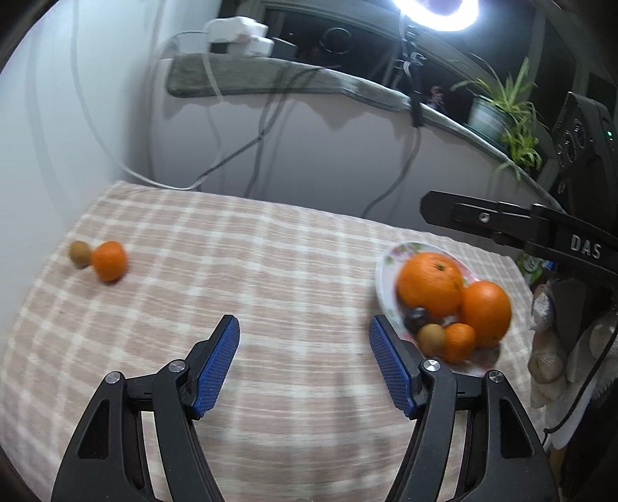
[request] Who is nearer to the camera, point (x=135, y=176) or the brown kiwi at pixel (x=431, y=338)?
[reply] brown kiwi at pixel (x=431, y=338)
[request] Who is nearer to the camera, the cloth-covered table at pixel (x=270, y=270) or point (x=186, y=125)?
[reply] cloth-covered table at pixel (x=270, y=270)
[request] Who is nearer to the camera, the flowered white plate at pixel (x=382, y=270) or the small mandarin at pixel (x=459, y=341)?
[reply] small mandarin
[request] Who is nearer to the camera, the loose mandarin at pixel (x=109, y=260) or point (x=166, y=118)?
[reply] loose mandarin at pixel (x=109, y=260)
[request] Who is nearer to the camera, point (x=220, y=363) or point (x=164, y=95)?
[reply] point (x=220, y=363)
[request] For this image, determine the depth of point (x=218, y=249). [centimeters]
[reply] 23.3
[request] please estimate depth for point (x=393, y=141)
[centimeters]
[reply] 39.1
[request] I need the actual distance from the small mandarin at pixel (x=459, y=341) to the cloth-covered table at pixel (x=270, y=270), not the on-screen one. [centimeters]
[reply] 18.9
